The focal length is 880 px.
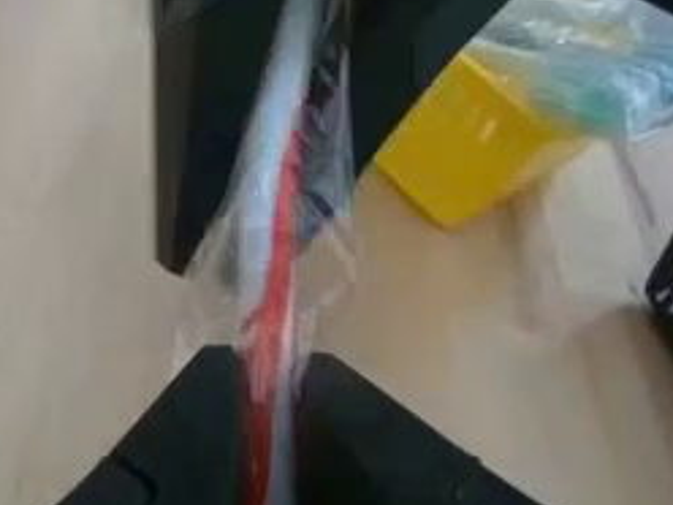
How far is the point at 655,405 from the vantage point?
286mm

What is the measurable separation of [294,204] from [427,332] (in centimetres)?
15.5

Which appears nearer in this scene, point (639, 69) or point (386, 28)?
point (386, 28)

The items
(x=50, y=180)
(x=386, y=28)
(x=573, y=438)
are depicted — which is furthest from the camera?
(x=573, y=438)

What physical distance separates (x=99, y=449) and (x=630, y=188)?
259 mm

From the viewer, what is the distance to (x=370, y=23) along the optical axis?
123 millimetres

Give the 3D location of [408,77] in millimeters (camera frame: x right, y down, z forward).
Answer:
(9, -25, 126)

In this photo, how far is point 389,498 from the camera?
71 millimetres

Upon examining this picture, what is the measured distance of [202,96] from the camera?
115mm

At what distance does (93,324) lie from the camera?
211 mm

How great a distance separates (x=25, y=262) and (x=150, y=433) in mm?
150

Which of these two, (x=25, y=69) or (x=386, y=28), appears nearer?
(x=386, y=28)

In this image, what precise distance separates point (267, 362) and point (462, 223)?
0.690 feet

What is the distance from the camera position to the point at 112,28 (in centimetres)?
29.9

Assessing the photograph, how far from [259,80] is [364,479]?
0.060 metres

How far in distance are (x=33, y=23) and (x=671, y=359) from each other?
237mm

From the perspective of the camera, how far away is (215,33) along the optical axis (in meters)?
0.113

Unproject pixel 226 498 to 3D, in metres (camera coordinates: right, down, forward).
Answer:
(-0.009, 0.019, 0.069)

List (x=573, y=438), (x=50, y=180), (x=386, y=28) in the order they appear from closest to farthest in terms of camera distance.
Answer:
(x=386, y=28), (x=50, y=180), (x=573, y=438)

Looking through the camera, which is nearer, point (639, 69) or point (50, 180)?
point (50, 180)

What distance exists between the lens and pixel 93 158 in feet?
0.823

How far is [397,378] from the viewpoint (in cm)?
24.5

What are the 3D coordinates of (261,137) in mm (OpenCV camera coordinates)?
(-10, -15, 114)
